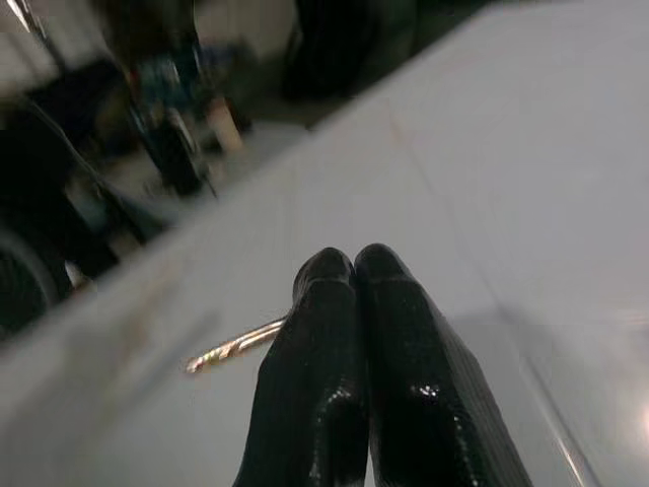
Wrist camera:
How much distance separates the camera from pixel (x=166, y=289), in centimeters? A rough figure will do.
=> 31 cm.
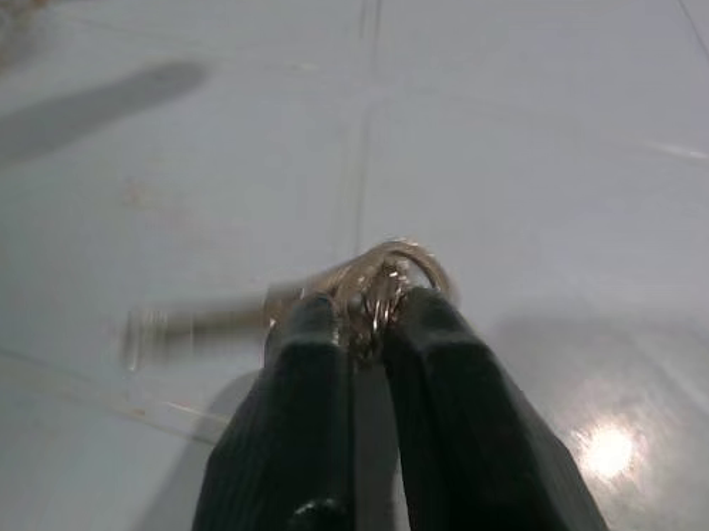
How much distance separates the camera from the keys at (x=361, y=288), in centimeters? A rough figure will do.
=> 13 cm.
